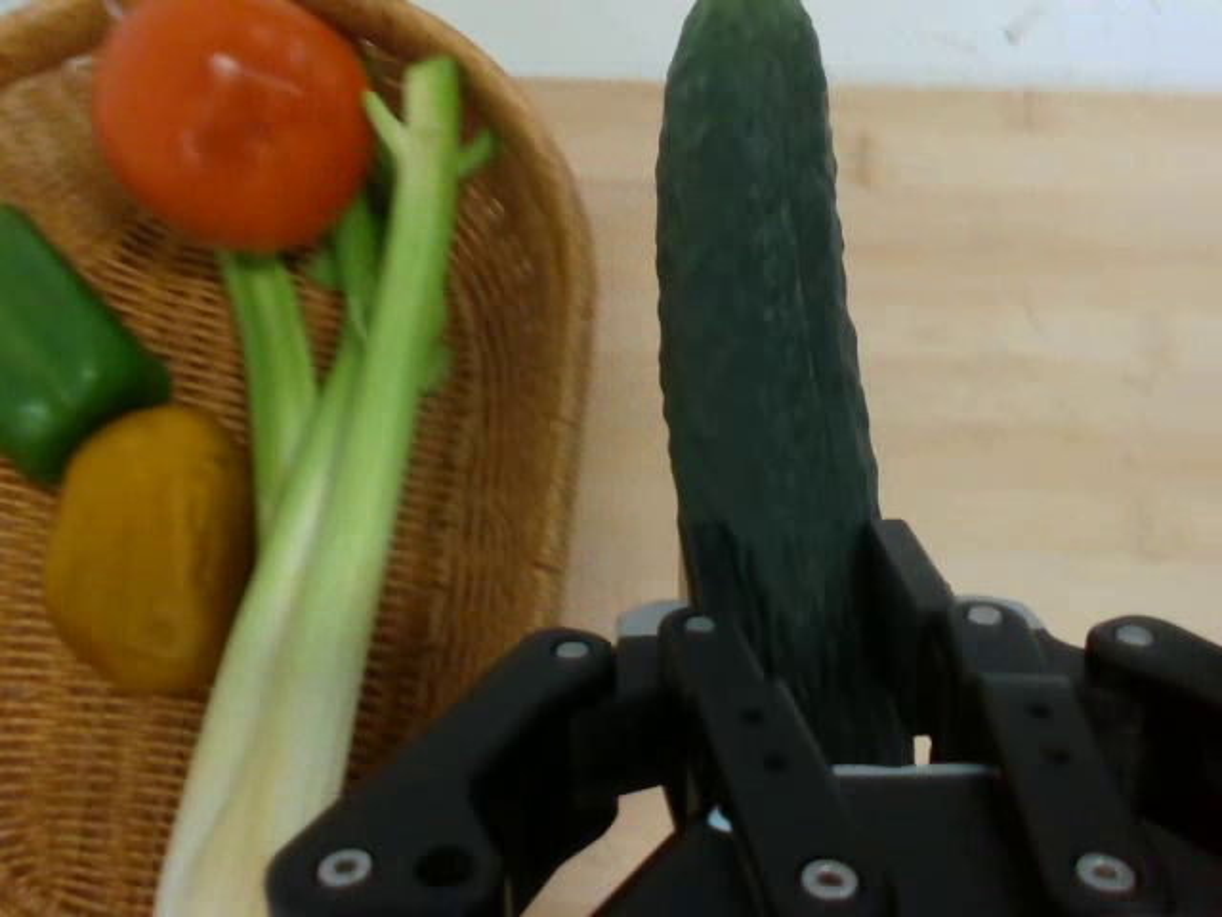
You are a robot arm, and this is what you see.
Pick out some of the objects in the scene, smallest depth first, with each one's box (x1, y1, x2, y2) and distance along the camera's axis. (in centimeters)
green celery stalk: [157, 57, 462, 917]; 33.2 cm
yellow potato: [44, 405, 254, 693]; 35.4 cm
red tomato: [92, 0, 372, 250]; 36.6 cm
green bell pepper: [0, 206, 172, 485]; 36.9 cm
brown wicker basket: [0, 0, 594, 917]; 38.7 cm
wooden cutting board: [531, 82, 1222, 917]; 43.1 cm

